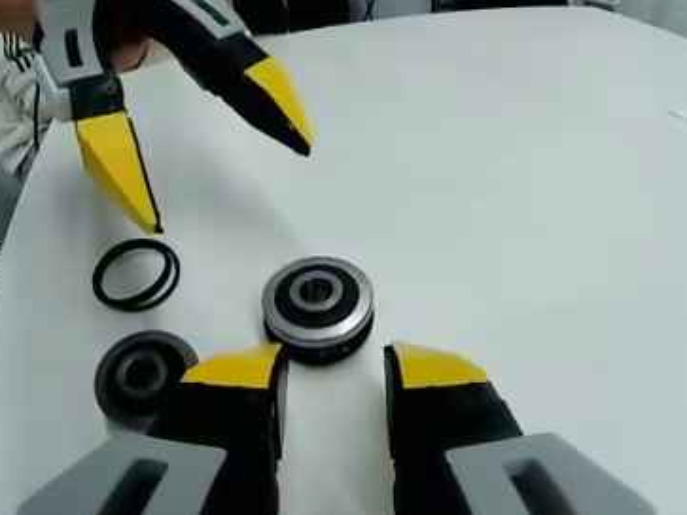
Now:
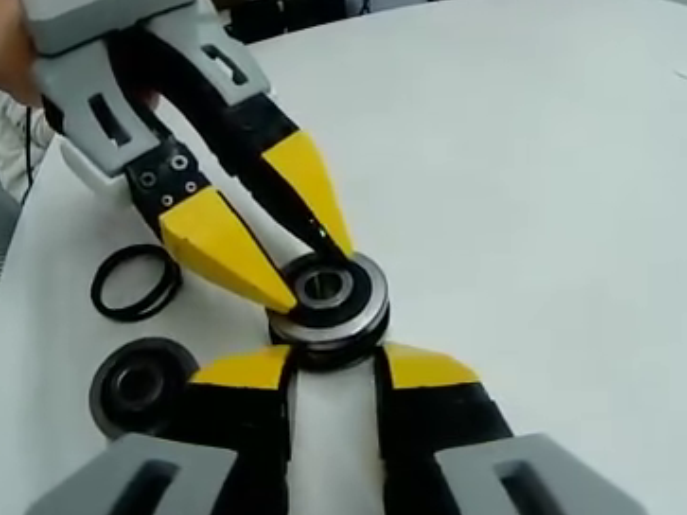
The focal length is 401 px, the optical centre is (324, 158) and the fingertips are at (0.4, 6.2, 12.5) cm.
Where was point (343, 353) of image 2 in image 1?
[332, 354]
